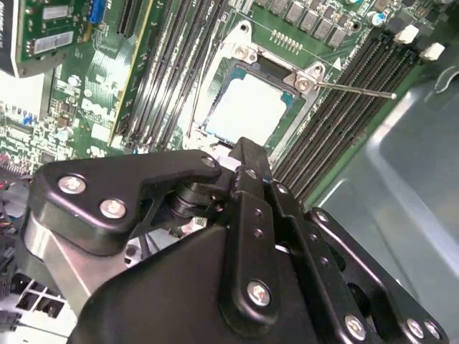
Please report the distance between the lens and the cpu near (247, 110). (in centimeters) 20.1
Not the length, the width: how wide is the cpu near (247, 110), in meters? 0.045
